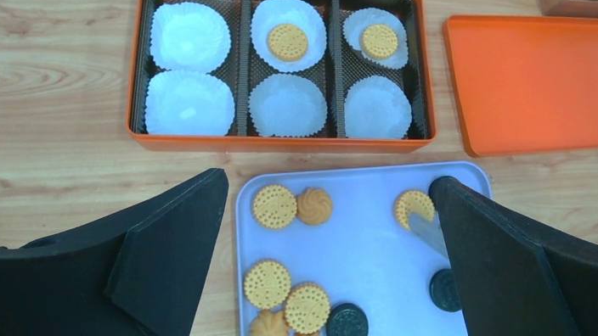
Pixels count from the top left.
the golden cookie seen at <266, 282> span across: 4.6 cm
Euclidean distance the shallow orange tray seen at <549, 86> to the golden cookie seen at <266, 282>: 47.1 cm
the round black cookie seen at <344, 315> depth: 38.0 cm
